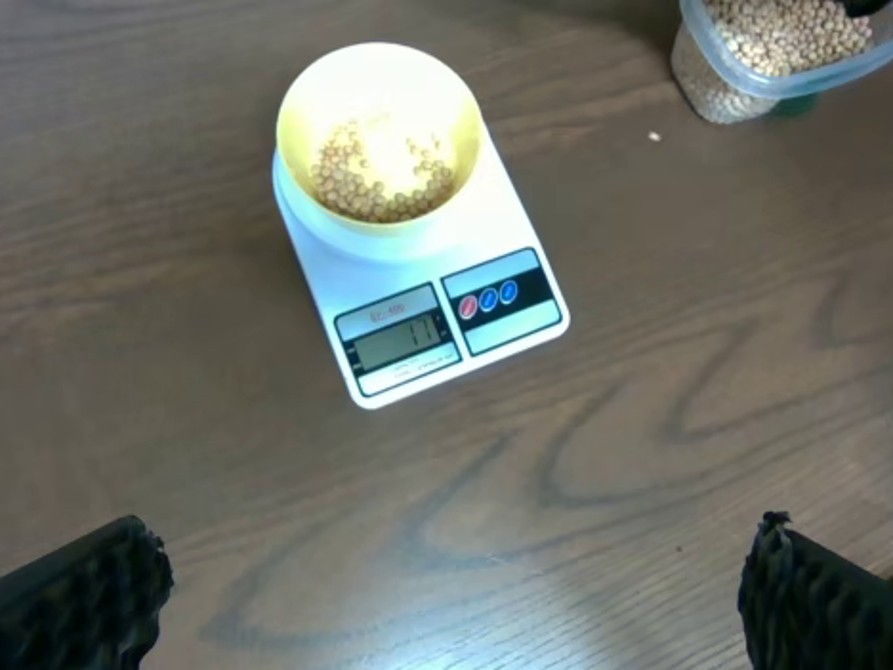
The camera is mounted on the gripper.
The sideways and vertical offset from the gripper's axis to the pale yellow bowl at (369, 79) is 57 mm left and 51 mm up.
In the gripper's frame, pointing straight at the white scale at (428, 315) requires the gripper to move down.
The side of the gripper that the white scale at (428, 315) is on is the left.
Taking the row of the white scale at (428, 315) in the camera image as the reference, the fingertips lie below it.
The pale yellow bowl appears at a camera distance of 380 mm.
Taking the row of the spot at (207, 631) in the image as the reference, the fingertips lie above it.
